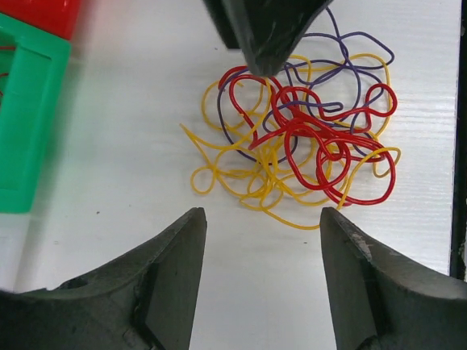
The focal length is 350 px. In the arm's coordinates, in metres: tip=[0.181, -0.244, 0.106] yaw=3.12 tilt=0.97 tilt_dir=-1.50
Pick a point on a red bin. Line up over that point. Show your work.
Red bin: pixel (39, 0)
Spot straight below the gripper: (280, 208)
Offset right in the picture ≈ -0.149 m
Offset up in the picture ≈ 0.134 m
Picture right, in the arm's axes = (cos(yaw), sin(yaw)) = (cos(3.12), sin(3.12)) = (-1.000, 0.022)
Picture up, in the arm's axes = (-sin(yaw), cos(yaw)) = (-0.022, -1.000)
Move = offset right × picture right + offset up × picture up = -0.149 × (-1.000, 0.022) + 0.134 × (-0.022, -1.000) = (0.146, -0.137) m
New position = tip + move = (0.181, -0.244) + (0.146, -0.137) = (0.327, -0.381) m
Length of the move = √(0.146² + (-0.137)²) = 0.200 m
Lined up before moving (within 0.02 m)? 0.200 ≥ 0.02, so no
